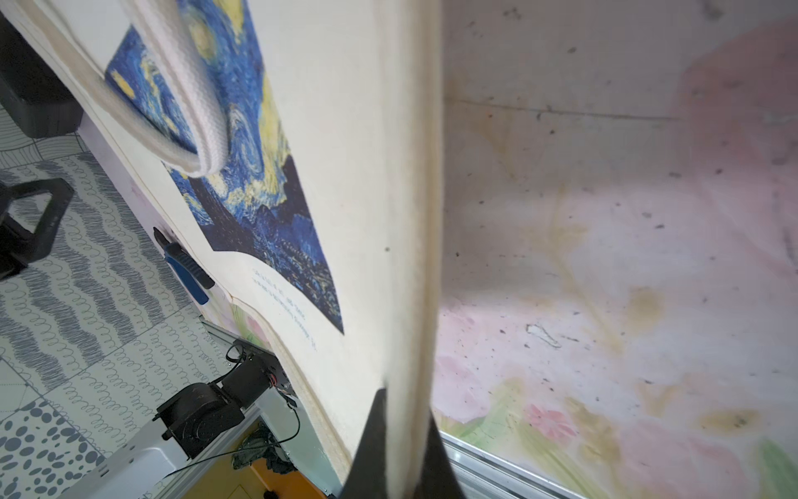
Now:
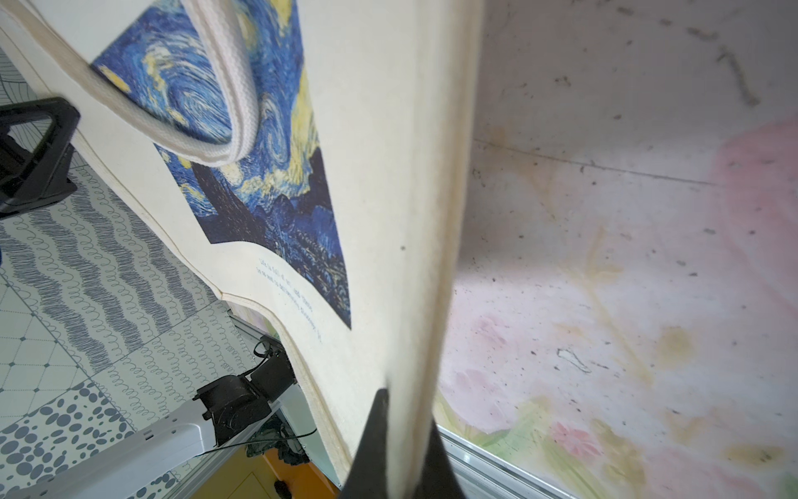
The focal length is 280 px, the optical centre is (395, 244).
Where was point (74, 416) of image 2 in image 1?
[25, 438]
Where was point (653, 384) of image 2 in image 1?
[624, 353]
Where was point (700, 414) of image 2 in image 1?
[673, 382]
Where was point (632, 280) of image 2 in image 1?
[598, 240]
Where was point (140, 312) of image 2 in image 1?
[99, 321]
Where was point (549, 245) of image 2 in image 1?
[510, 209]
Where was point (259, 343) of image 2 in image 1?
[232, 348]
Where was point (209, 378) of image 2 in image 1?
[179, 388]
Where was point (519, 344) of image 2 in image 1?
[488, 323]
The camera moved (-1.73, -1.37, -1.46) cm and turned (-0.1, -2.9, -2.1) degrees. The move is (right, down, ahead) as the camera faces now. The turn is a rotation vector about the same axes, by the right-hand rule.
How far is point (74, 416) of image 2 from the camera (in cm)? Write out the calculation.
In image 1: (25, 438)
Lens distortion: small, but non-square pixels can throw off triangulation
Depth ≈ 54.1 cm
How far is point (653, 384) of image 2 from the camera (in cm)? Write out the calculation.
In image 1: (624, 353)
Lens distortion: small, but non-square pixels can throw off triangulation
Depth ≈ 14.0 cm
